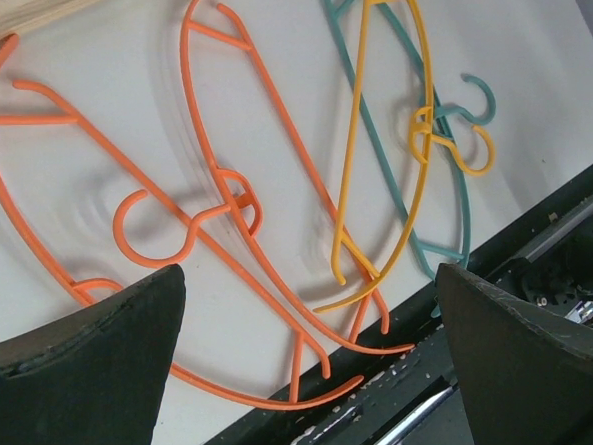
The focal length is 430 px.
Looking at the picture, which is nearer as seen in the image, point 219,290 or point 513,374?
point 513,374

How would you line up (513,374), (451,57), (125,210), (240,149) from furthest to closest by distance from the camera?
(451,57), (240,149), (125,210), (513,374)

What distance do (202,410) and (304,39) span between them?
0.347 m

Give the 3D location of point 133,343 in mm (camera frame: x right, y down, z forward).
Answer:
(-40, 30, 108)

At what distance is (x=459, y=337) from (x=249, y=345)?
25.6cm

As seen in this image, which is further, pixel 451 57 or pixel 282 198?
pixel 451 57

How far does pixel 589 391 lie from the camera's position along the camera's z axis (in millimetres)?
65

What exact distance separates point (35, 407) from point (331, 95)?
0.391 metres

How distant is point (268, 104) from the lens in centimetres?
39.6

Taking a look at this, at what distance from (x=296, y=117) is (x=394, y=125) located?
109 mm

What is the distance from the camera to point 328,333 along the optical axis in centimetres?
36.4

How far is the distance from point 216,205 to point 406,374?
0.770ft

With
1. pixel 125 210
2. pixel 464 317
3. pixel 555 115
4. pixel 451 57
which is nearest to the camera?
pixel 464 317

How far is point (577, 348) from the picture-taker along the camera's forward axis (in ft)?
0.241

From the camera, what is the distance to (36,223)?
31.6 cm

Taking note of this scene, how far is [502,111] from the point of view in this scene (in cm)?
50.5

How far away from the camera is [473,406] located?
0.373 ft

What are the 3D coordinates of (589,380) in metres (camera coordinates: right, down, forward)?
(0.046, 0.025, 0.065)

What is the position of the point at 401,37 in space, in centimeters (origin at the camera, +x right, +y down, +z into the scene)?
(11.5, -20.2, 46.1)

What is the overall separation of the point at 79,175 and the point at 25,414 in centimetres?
29.6

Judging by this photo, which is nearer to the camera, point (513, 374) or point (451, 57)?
point (513, 374)

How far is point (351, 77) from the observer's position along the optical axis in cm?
42.9

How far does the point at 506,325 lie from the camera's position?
0.094m
